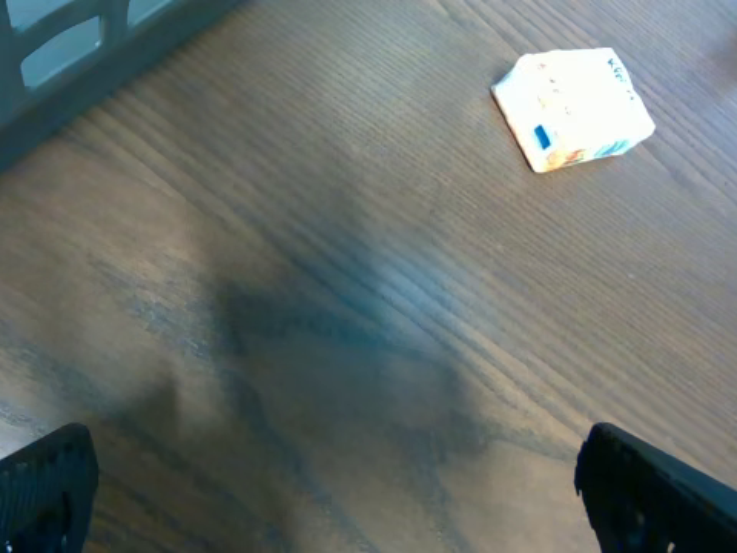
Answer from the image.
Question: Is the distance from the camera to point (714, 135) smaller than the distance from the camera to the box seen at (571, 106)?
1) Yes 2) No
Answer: 2

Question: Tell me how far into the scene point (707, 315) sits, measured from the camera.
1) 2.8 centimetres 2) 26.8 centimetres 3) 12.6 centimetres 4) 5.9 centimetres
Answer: 2

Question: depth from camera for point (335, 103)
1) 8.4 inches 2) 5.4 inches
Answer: 1

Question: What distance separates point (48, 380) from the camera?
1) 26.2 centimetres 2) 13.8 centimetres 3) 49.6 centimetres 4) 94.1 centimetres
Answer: 2

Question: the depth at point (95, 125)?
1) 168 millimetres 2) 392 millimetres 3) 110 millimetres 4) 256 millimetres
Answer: 1

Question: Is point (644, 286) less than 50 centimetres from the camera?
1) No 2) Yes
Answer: 2

